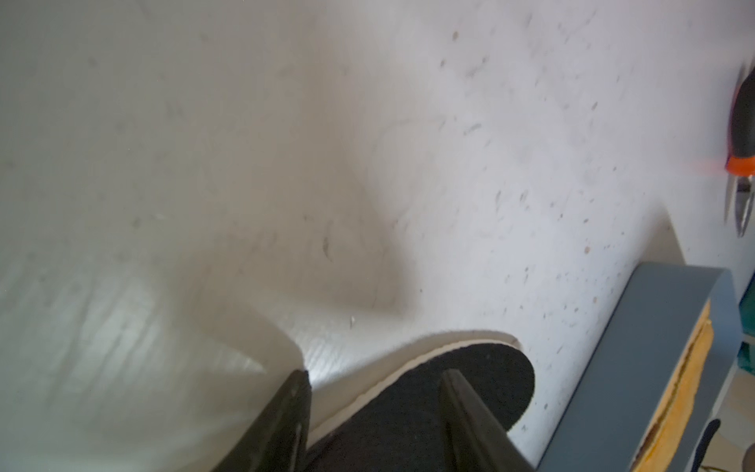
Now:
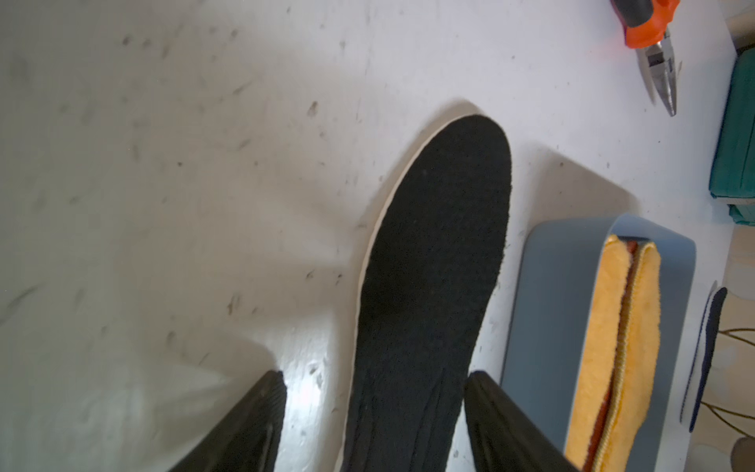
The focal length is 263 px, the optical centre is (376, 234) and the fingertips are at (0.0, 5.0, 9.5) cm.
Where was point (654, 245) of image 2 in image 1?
[711, 325]
